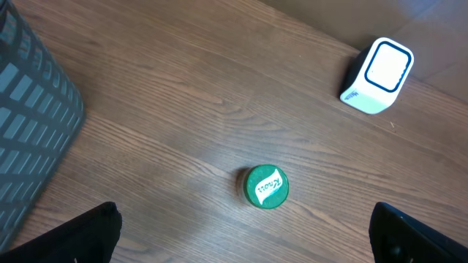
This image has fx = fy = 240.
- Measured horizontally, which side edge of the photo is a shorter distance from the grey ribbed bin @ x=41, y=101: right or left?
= left
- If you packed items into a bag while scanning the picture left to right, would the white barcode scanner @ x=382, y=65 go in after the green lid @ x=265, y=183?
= yes
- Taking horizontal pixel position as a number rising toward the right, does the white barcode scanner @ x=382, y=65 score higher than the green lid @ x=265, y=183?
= yes
